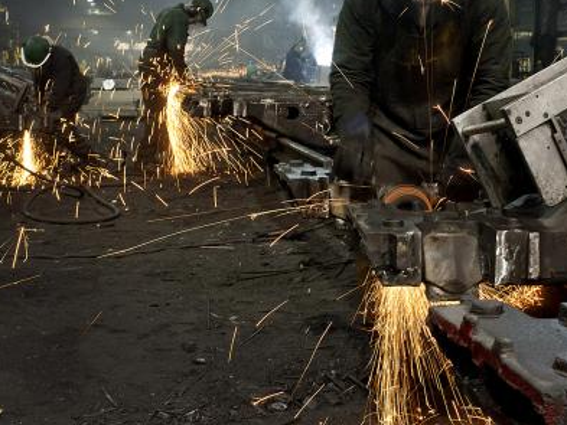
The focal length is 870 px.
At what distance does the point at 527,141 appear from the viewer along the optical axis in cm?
225

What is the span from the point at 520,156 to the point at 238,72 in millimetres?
17307

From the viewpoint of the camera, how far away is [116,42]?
4760 cm

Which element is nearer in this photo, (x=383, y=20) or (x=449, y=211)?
(x=449, y=211)

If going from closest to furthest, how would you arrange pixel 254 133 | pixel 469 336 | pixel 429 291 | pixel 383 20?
1. pixel 469 336
2. pixel 429 291
3. pixel 383 20
4. pixel 254 133

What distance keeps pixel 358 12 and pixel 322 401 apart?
1772 mm

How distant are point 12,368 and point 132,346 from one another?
0.55m

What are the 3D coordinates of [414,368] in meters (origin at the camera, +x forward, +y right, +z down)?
(3.40, 0.51, 0.61)

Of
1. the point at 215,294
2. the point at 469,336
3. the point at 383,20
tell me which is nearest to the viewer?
the point at 469,336

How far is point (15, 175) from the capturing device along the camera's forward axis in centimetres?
933

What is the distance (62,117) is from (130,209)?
8.22ft

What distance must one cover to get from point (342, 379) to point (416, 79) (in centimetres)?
153

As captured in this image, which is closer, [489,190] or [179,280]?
[489,190]

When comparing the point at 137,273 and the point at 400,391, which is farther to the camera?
the point at 137,273

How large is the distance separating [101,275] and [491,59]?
292cm

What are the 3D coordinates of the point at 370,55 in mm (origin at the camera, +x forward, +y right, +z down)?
(4068, 405, -737)

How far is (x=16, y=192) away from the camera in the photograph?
8754 mm

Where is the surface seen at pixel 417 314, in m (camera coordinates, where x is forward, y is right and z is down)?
(3.42, 0.53, 0.40)

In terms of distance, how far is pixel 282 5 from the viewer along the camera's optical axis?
30.7m

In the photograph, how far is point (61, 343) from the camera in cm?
421

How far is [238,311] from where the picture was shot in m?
4.75

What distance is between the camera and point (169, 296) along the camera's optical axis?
513 centimetres

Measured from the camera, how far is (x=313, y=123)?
836 cm
